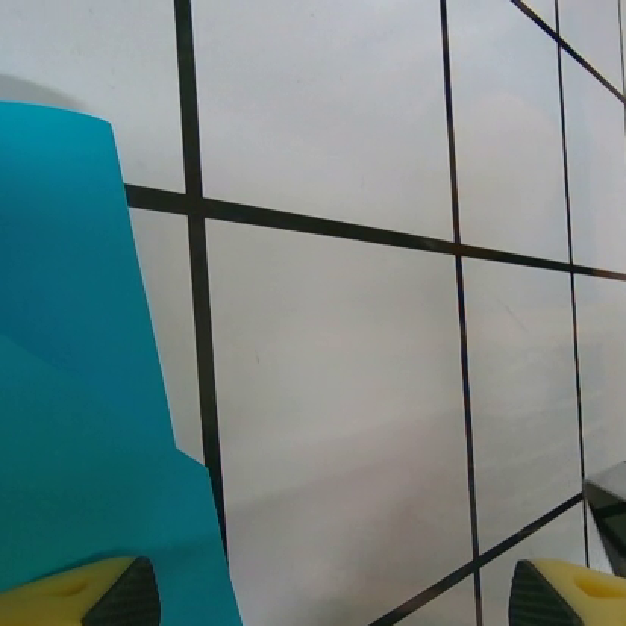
Operator: The teal paper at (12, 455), relative to the gripper: left side or right side?
Options: left | right
Robot: left
Operator: in my own camera frame should I move up or down so I'm pointing straight at the teal paper
Options: up | down
Robot: up
